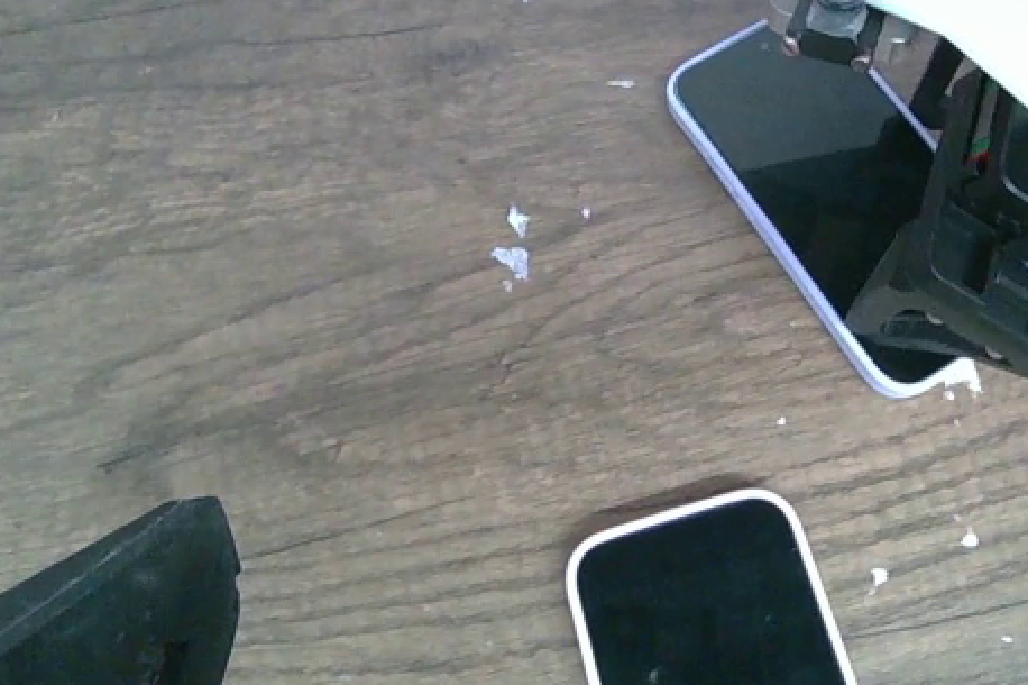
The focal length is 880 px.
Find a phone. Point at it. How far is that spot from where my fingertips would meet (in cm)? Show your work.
Where the fingertips would meet: at (636, 548), depth ≈ 9.5 cm
Phone: at (714, 656), depth ≈ 25.9 cm
Ahead = object depth − fingertip depth = 25.9 − 9.5 = 16.4 cm
Right of the fingertips ≈ 2.4 cm
Down from the fingertips ≈ 9.2 cm
Distance = √(ahead² + right² + down²) = √(16.4² + 2.4² + 9.2²) = 19.0 cm
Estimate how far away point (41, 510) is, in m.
0.283
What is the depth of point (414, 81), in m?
0.355
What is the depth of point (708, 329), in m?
0.314
